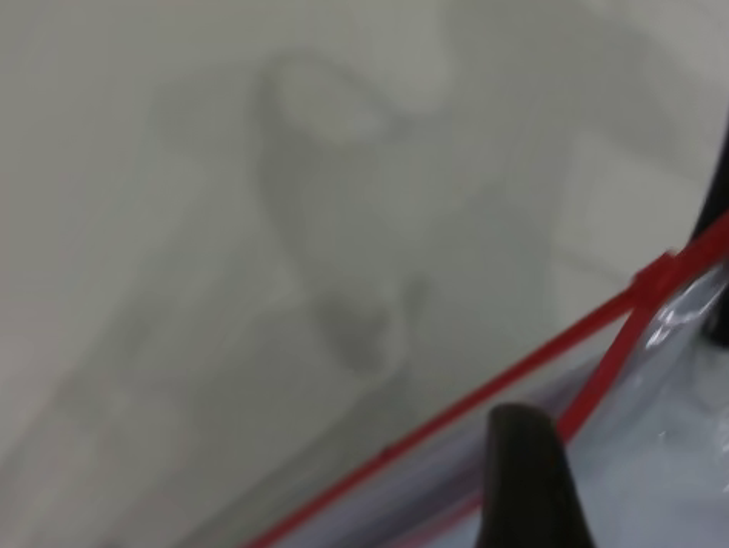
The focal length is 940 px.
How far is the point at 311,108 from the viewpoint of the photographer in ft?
1.141

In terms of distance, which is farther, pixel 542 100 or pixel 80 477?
pixel 542 100

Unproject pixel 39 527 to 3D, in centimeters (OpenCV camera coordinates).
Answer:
(-8.8, 6.9, 25.9)

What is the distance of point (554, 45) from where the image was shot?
415 millimetres

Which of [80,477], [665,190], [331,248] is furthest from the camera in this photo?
[665,190]

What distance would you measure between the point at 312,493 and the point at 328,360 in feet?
0.143

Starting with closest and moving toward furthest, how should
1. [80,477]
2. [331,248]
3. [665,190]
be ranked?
[80,477] < [331,248] < [665,190]

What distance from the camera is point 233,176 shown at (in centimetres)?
32.3

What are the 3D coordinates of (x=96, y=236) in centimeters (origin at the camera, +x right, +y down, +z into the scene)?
(-8.4, -1.2, 29.5)

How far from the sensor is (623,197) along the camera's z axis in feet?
1.299

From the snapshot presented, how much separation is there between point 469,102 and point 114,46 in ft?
0.465

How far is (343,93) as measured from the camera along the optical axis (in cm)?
35.6

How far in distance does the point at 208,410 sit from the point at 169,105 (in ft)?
0.349

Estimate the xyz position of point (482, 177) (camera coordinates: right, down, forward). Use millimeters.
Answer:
(46, -38, 369)

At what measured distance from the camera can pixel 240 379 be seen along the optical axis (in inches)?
11.70

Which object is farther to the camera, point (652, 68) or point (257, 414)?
point (652, 68)

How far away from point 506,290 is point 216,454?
0.129 m

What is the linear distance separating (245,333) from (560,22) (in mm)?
218

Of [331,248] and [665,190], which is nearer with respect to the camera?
[331,248]

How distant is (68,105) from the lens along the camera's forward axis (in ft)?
1.003

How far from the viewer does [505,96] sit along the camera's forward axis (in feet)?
1.284

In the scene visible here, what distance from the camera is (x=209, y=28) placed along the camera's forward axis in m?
0.341

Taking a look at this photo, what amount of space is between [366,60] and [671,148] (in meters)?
0.148
